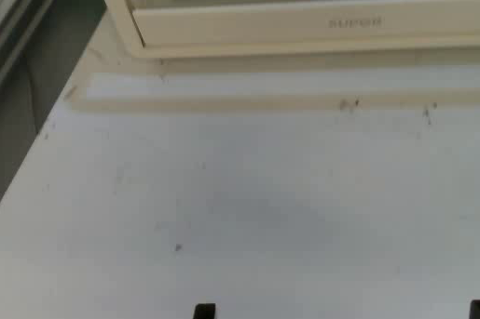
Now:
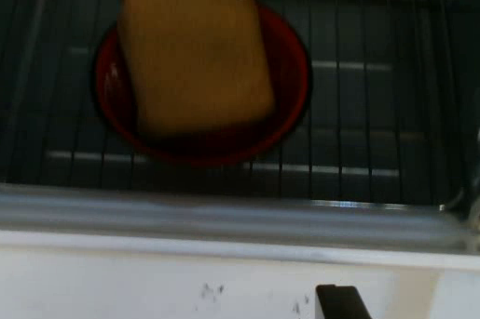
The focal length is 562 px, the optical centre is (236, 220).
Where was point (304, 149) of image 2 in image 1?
out of view
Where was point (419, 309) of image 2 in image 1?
out of view
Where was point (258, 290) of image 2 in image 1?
[390, 94]
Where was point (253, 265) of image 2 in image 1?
[384, 76]
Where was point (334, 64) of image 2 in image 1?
out of view
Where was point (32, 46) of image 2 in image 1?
out of view
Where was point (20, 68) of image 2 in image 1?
out of view
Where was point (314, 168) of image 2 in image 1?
out of view
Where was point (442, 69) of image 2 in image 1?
out of view
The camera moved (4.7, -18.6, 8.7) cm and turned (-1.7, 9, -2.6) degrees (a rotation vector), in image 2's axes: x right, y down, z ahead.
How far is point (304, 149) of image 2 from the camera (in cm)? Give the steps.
Match in image 1: out of view, so can't triangulate
Estimated depth ~ 50.0 cm
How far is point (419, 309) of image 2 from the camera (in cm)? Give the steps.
Match in image 1: out of view, so can't triangulate
Estimated depth ~ 44.9 cm
